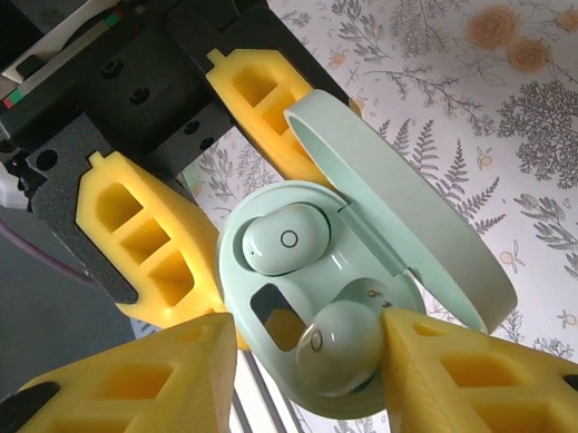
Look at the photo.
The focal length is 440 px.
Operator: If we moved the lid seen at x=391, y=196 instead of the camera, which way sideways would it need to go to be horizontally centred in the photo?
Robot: Left.
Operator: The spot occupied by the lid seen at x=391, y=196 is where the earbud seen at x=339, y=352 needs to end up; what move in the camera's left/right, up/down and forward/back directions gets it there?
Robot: 0.7 cm right, 3.1 cm up, 1.4 cm back.
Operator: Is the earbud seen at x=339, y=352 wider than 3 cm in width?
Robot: No.
